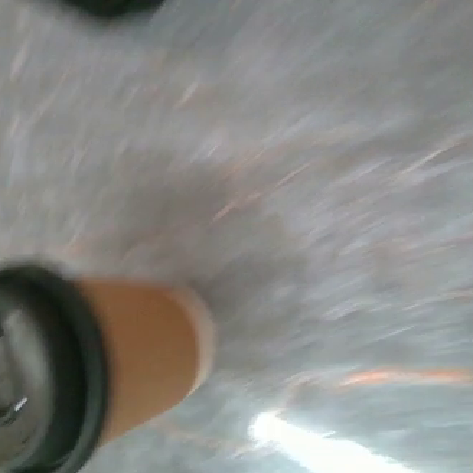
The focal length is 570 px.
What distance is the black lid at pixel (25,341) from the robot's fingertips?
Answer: About 0.142 metres straight-line.
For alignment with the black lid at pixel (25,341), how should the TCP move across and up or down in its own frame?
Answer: The gripper should go 0.082 metres to the left and 0.056 metres down.
